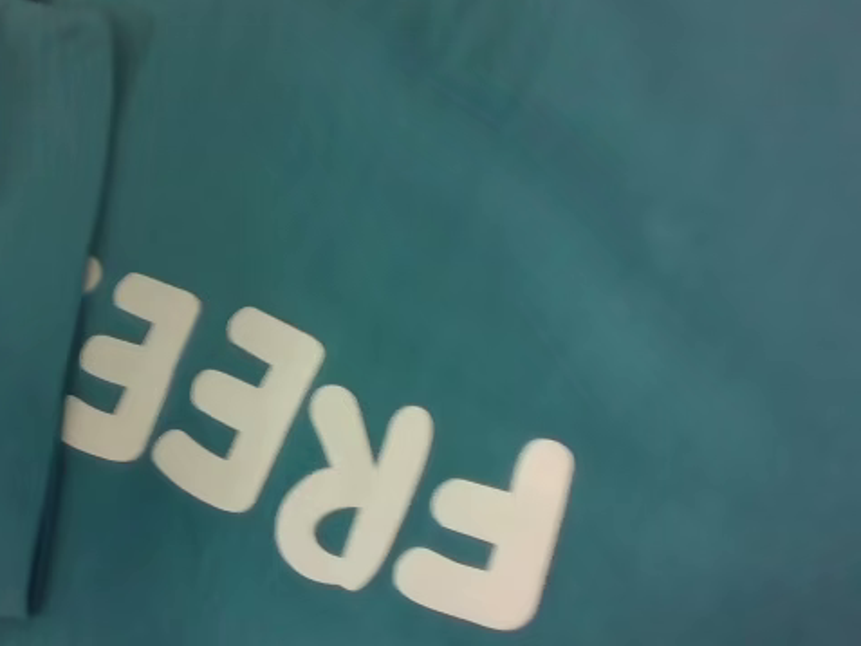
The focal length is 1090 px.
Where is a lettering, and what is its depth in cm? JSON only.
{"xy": [320, 477], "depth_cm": 28.4}
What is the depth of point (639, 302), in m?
0.263
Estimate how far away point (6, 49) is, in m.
0.364
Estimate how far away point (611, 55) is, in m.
0.283
